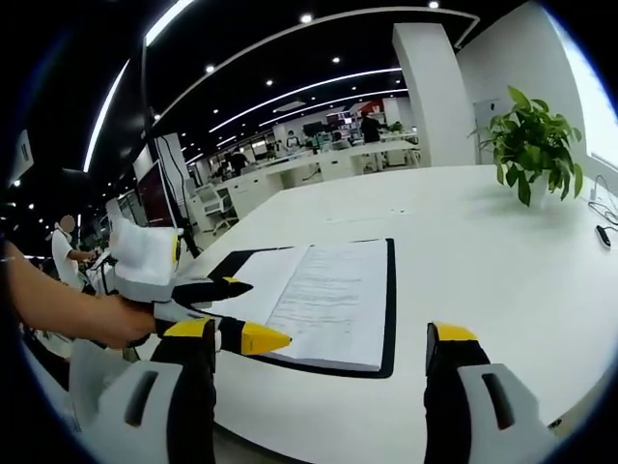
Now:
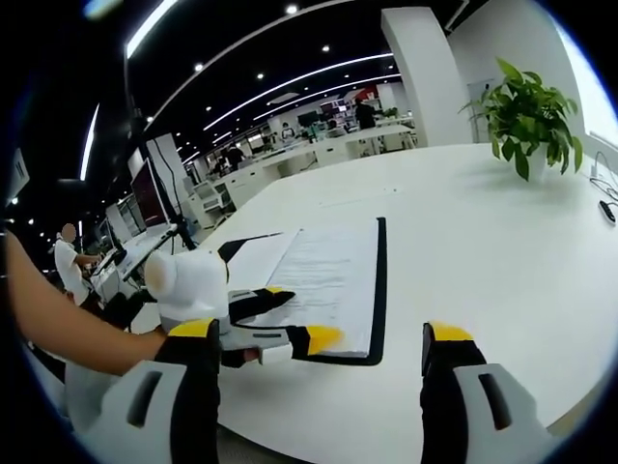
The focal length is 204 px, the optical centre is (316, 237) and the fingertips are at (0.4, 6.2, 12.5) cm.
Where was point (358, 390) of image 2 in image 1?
[369, 400]
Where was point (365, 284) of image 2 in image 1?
[376, 303]
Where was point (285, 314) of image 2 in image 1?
[300, 330]
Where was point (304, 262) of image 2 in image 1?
[317, 278]
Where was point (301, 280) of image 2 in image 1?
[315, 297]
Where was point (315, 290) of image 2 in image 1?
[329, 307]
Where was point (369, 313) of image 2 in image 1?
[380, 330]
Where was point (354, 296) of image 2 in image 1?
[367, 314]
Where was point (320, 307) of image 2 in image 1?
[334, 324]
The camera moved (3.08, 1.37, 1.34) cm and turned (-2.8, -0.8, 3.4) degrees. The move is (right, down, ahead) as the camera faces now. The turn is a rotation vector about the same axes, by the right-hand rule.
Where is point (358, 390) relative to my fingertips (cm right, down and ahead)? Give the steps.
Match in image 1: (369, 400)
Lens distortion: too large to triangulate
Depth by eye ≈ 15.9 cm
Right of the camera ≈ 4.2 cm
Down from the camera ≈ 15.3 cm
From the fingertips = (right, down, depth) - fingertips = (4.2, 15.3, 15.9) - (0.4, 6.2, 12.5) = (3.8, 9.1, 3.4) cm
If I closed now, would that point be between the fingertips? no
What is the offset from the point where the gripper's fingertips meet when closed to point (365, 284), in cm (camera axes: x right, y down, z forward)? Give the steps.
Match in image 1: (376, 303)
Lens distortion: too large to triangulate
Depth by eye ≈ 27.2 cm
Right of the camera ≈ 6.7 cm
Down from the camera ≈ 6.6 cm
From the fingertips = (right, down, depth) - fingertips = (6.7, 6.6, 27.2) - (0.4, 6.2, 12.5) = (6.3, 0.4, 14.7) cm
If I closed now, would that point be between the fingertips? no
